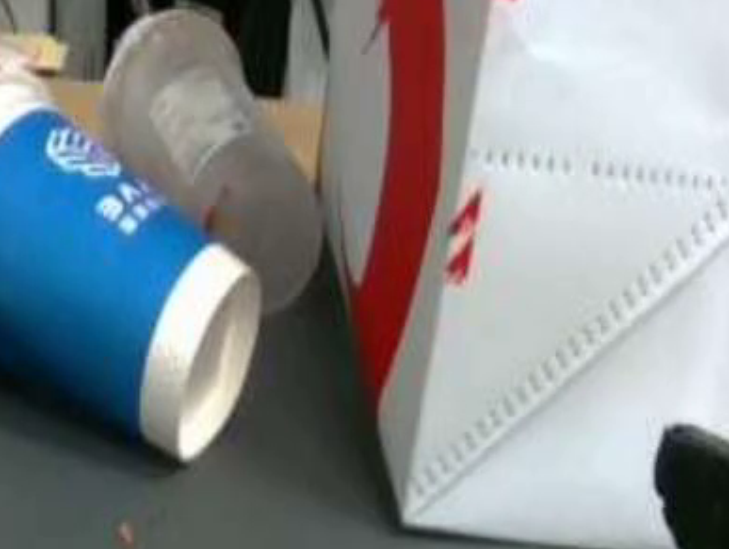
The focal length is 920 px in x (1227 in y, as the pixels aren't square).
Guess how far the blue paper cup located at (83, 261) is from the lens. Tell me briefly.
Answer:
30.6 centimetres.
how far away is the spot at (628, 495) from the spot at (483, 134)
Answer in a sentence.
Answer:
The distance is about 10.7 centimetres.
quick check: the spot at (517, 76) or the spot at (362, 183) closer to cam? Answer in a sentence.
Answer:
It's the spot at (517, 76).
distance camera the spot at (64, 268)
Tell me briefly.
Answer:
30.5 centimetres or so.
